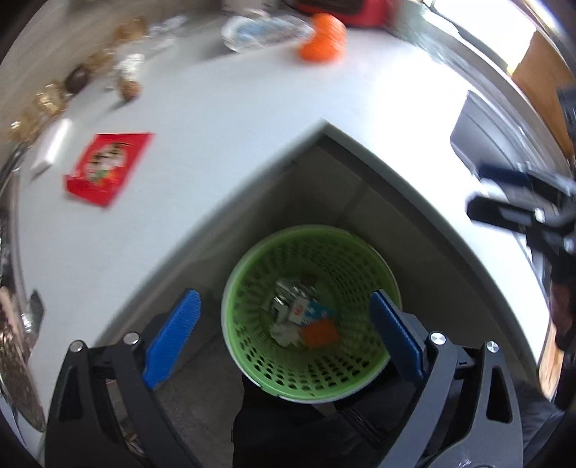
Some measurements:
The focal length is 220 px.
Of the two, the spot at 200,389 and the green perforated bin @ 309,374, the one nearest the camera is the green perforated bin @ 309,374.
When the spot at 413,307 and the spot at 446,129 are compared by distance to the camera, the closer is the spot at 446,129.
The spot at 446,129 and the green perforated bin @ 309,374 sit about 452 millimeters from each other.
